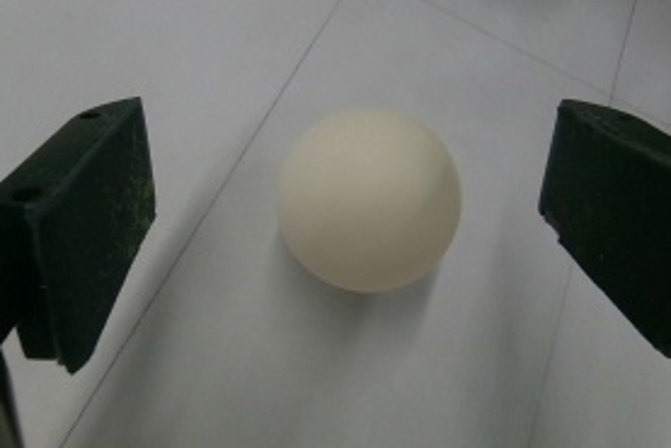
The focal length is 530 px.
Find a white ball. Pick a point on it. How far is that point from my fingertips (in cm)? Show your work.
Where the fingertips would meet: at (337, 154), depth ≈ 10.8 cm
White ball: at (369, 187), depth ≈ 9.8 cm
Ahead = object depth - fingertip depth = 9.8 - 10.8 = -1.0 cm
Right of the fingertips ≈ 0.5 cm
Down from the fingertips ≈ 0.7 cm
Total distance = √(ahead² + right² + down²) = √((-1.0)² + 0.5² + 0.7²) = 1.3 cm
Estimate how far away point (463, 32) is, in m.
0.171
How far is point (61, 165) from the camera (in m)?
0.077
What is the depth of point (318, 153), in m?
0.102
